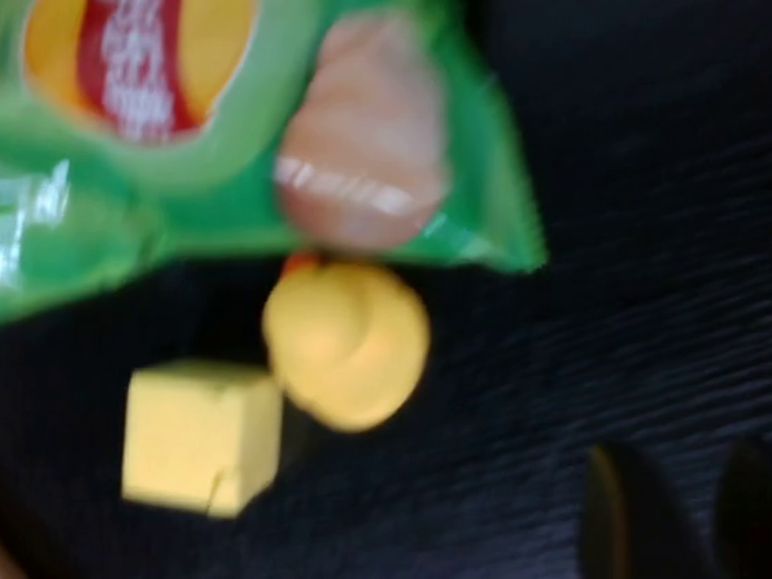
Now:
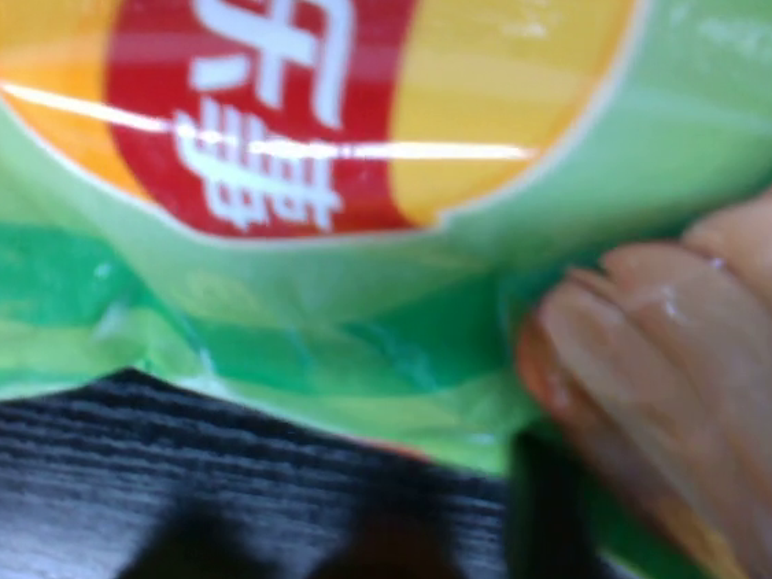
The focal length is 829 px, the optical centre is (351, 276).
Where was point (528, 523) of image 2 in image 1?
on the gripper
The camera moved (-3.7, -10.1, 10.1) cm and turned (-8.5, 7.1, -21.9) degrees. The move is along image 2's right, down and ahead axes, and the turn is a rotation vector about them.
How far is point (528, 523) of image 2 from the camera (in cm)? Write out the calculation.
Match in image 1: it moves with the camera, so can't triangulate
Depth by eye ≈ 9.4 cm
